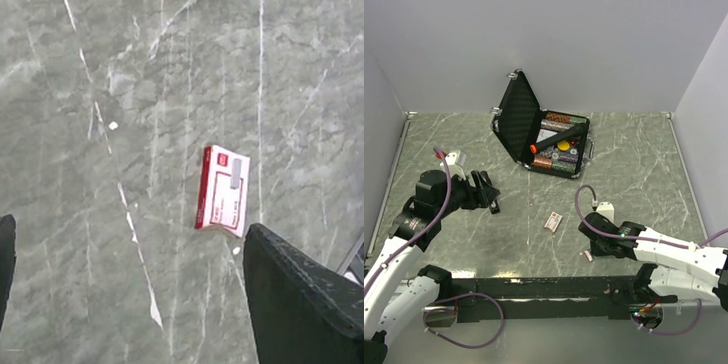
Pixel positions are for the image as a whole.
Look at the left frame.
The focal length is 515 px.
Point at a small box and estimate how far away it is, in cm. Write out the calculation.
Pixel: (225, 190)
Edge pixels: (220, 228), (228, 150)
Size in the image = √((228 - 220)² + (228 - 150)²) = 78 px
Real size ≈ 6.3 cm
Distance from the camera = focal length · real size / size in the image = 515 · 6.3 / 78 = 41.6 cm
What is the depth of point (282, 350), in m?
0.10
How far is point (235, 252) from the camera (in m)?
0.41
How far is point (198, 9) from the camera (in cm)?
43.8
